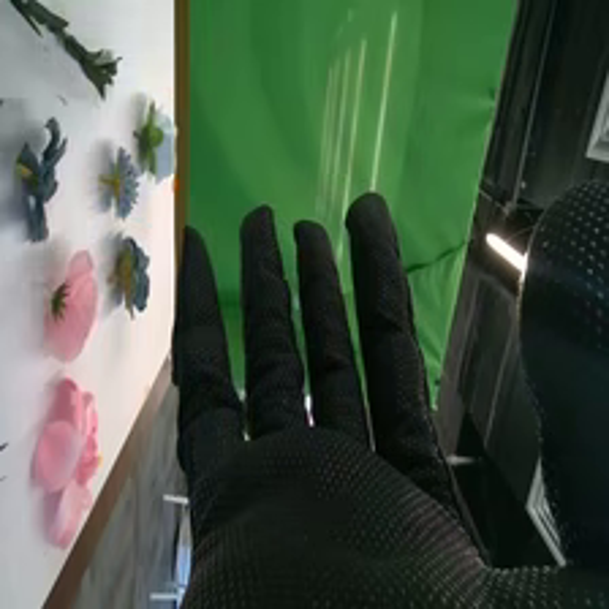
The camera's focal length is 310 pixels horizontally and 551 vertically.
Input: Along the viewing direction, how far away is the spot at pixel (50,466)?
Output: 0.223 m.
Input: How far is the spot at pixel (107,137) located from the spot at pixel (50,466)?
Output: 0.165 m.
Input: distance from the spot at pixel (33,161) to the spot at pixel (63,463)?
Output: 0.123 m.
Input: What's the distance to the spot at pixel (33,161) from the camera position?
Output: 0.200 m.
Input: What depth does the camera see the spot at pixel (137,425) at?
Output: 0.390 m.
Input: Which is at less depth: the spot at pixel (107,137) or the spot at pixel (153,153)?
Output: The spot at pixel (107,137).
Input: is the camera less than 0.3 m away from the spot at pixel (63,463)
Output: Yes.
